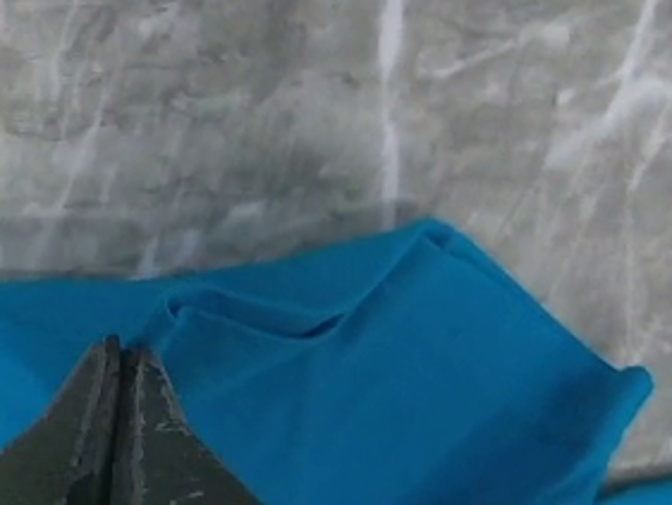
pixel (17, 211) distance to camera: 18.7 cm.
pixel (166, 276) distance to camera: 20.2 cm.
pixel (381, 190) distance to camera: 21.4 cm.
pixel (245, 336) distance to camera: 20.3 cm.
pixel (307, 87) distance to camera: 20.3 cm.
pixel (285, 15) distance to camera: 19.7 cm.
